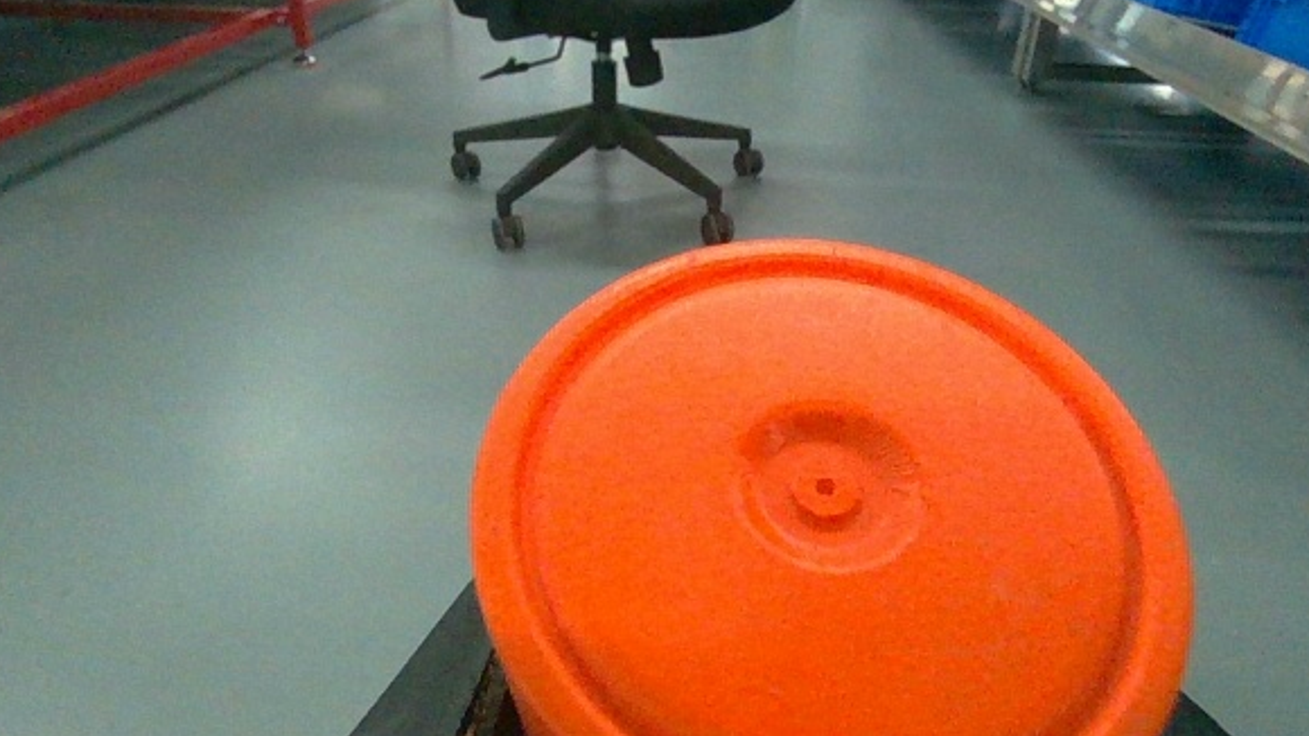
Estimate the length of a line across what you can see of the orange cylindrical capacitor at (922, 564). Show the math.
Physical size: about 5.0 cm
Edge pixels: (472, 564), (1190, 564)
Apparent size = 1190 - 472 = 718 px
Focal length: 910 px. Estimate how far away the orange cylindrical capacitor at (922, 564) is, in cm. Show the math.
Depth = focal length * physical size / apparent size = 910 * 5.0 / 718 = 6.3 cm
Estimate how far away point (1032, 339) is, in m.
0.068
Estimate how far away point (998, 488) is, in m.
0.064
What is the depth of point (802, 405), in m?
0.064
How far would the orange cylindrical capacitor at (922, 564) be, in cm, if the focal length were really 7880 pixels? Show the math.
Depth = focal length * physical size / apparent size = 7880 * 5.0 / 718 = 54.9 cm
